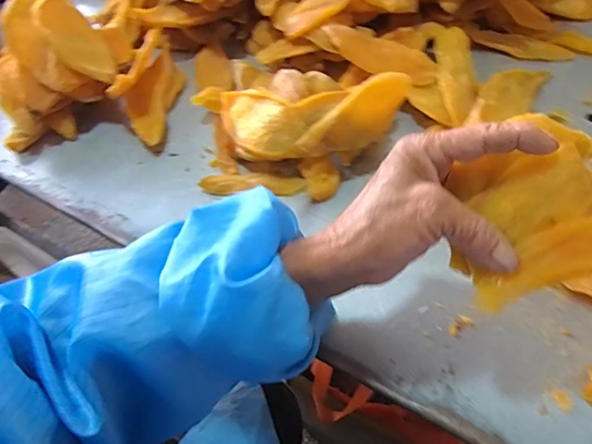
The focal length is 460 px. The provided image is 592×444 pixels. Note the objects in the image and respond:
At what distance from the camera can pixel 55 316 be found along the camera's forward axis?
0.291m

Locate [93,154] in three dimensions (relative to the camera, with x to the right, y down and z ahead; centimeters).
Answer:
(-20.5, -6.9, 48.7)

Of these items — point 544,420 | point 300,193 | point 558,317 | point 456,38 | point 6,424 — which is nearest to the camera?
point 6,424

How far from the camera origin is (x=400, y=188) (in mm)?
253

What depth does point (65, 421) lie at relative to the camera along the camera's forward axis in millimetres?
263

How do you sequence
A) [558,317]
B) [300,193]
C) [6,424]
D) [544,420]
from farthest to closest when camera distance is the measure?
1. [300,193]
2. [558,317]
3. [544,420]
4. [6,424]

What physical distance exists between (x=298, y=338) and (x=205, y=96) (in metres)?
0.325

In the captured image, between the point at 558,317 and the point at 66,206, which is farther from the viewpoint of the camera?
the point at 66,206

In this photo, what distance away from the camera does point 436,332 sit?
33.3 centimetres

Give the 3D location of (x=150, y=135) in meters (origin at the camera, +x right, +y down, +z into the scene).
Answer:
(-0.143, -0.085, 0.468)

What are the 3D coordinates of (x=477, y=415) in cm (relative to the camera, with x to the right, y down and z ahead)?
(12.0, 12.8, 29.5)

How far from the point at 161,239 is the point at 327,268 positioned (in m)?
0.107

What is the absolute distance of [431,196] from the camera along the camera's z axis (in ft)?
0.801

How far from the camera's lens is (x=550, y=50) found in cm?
53.8

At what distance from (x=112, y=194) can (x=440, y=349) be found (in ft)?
1.052

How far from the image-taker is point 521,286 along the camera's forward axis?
0.832 ft

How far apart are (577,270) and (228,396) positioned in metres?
0.469

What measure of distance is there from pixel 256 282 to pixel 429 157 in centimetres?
11.9

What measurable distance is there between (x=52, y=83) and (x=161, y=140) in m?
0.116

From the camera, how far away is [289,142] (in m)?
0.418

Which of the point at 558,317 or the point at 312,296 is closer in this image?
the point at 312,296

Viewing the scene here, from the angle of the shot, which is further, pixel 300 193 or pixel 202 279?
pixel 300 193

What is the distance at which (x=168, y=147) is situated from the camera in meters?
0.484
